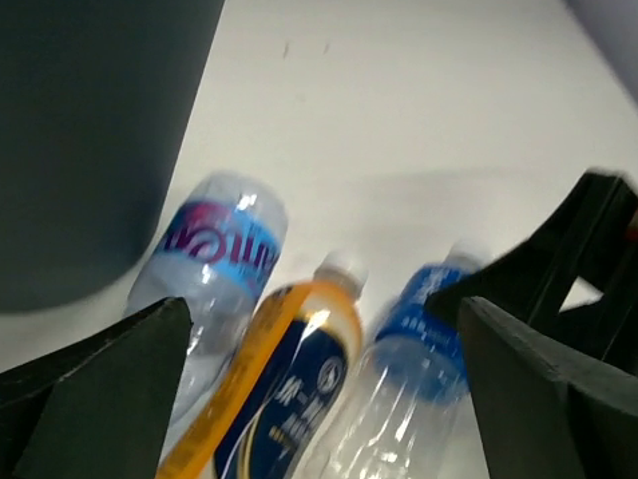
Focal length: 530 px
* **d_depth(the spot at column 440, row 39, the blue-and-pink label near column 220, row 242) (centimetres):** 28.7
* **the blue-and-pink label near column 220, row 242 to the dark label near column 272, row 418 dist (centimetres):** 9.0
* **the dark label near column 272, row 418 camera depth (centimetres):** 24.3
